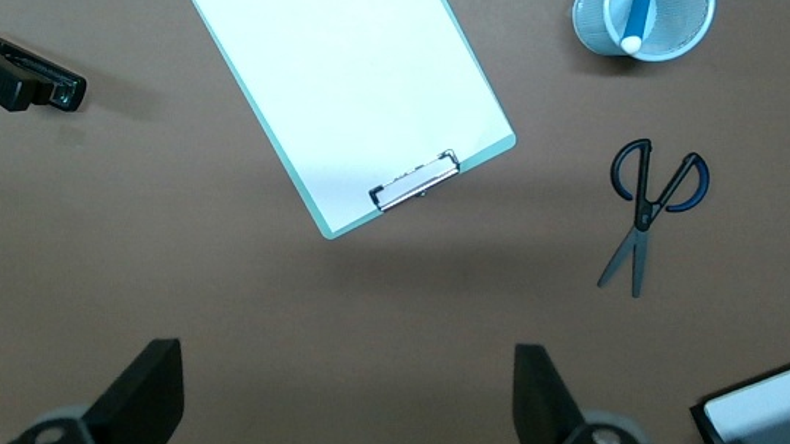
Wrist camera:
Looking down the gripper's axis, the fingertips are behind the clipboard at column 326, row 13 by 16.3 in.
Centering the claw on the clipboard at column 326, row 13 means moving it 1.9 in left and 5.9 in up.
